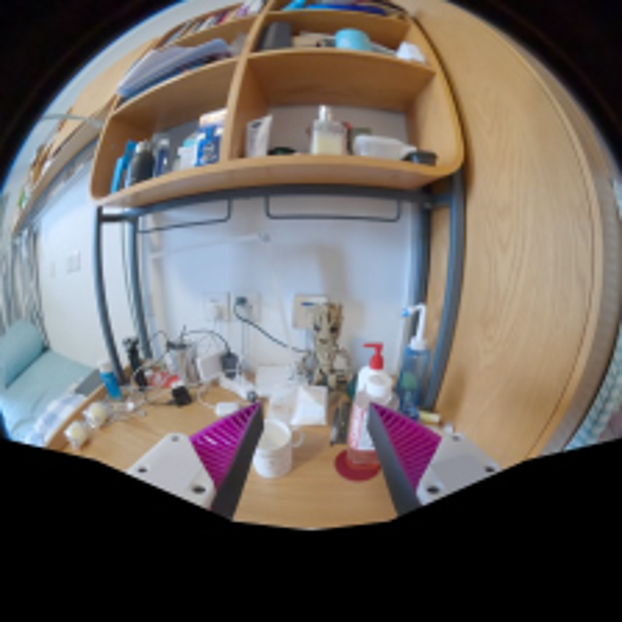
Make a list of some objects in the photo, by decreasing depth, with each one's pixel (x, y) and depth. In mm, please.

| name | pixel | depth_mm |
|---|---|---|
| wall socket | [217, 304] | 654 |
| wall socket | [254, 298] | 652 |
| wall socket | [301, 317] | 613 |
| white power adapter | [209, 367] | 587 |
| white power adapter | [223, 409] | 498 |
| robot figurine | [326, 315] | 492 |
| blue small bottle | [415, 365] | 490 |
| white bottle with red pump | [376, 365] | 442 |
| blue small bottle | [162, 156] | 357 |
| red round coaster | [354, 473] | 354 |
| white mug | [273, 454] | 323 |
| clear plastic bottle | [329, 134] | 304 |
| clear plastic bottle | [379, 390] | 304 |

